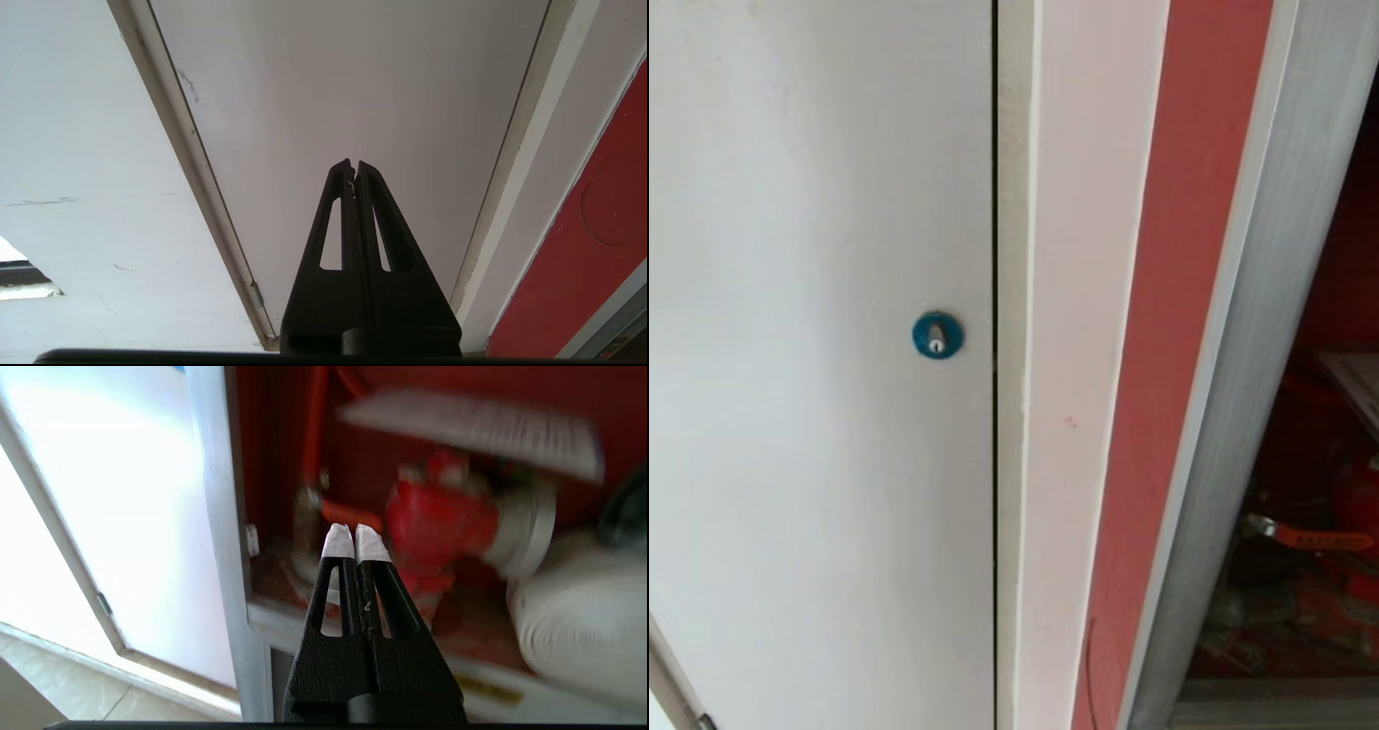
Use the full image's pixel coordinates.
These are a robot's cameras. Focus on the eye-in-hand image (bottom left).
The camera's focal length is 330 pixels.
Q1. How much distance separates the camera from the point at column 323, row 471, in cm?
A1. 41.9 cm.

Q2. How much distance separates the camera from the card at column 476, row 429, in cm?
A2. 26.5 cm.

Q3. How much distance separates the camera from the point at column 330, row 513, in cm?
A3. 40.3 cm.

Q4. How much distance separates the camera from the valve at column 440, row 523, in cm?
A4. 34.8 cm.

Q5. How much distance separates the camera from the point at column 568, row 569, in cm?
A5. 36.3 cm.

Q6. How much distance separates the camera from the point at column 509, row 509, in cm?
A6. 33.5 cm.

